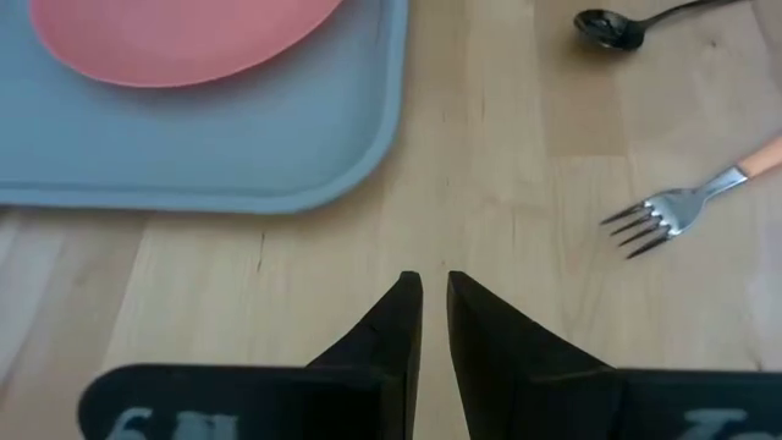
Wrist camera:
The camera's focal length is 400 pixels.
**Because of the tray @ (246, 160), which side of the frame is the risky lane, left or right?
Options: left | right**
left

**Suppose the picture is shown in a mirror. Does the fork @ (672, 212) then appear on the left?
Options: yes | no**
yes

